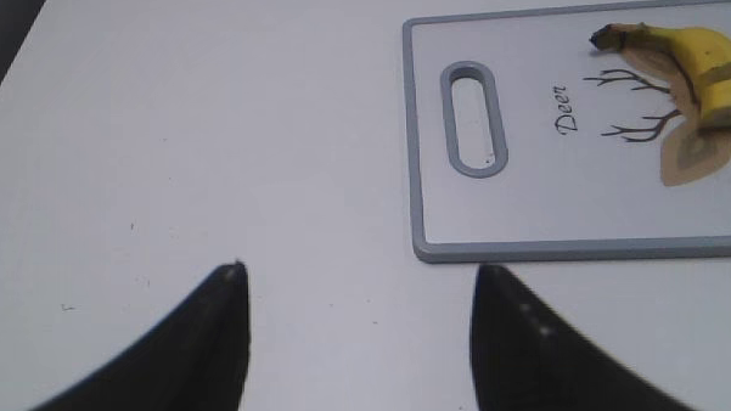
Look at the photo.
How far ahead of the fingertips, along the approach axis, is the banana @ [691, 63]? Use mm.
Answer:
311 mm
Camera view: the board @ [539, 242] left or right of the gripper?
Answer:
right
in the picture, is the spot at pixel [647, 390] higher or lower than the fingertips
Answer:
lower
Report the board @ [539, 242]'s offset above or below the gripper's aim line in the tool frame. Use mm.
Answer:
106 mm down
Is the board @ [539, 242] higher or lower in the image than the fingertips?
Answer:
higher
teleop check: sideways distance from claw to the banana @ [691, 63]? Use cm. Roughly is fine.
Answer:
23 cm right
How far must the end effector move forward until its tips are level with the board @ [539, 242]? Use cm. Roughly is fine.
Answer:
22 cm
